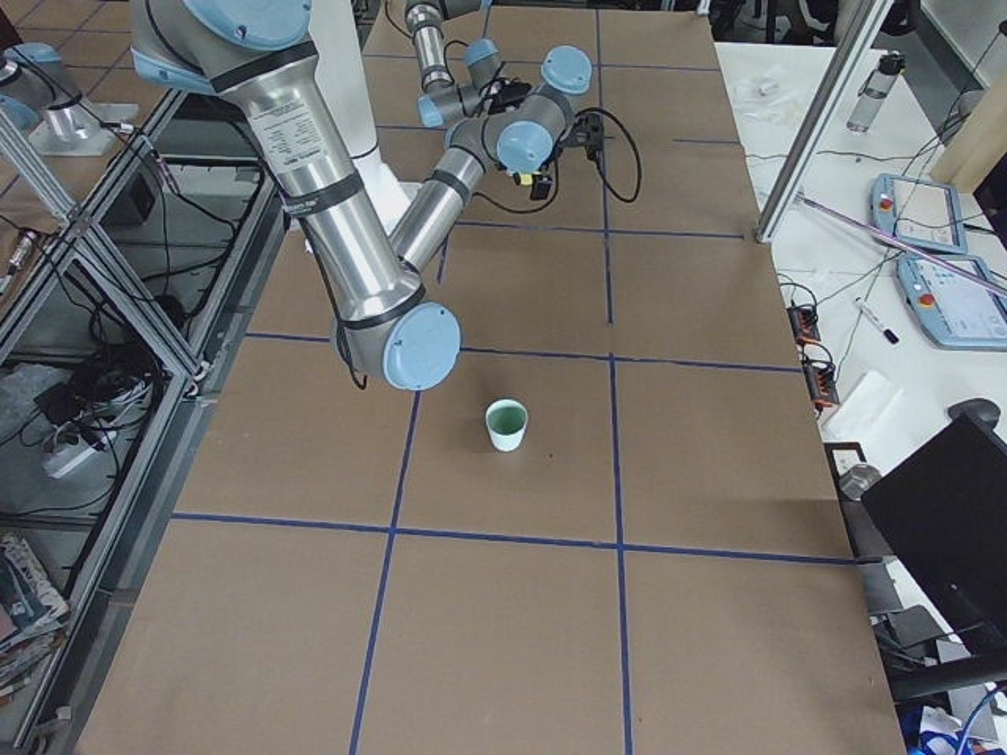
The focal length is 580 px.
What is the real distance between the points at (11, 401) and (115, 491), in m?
0.550
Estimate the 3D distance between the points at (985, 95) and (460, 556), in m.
1.784
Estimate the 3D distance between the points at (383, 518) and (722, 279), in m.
0.938
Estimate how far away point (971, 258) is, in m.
1.524
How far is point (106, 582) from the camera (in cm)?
178.5
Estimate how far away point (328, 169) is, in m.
0.644
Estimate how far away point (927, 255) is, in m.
1.523
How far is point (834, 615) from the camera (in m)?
0.942
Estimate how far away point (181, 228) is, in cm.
252.3
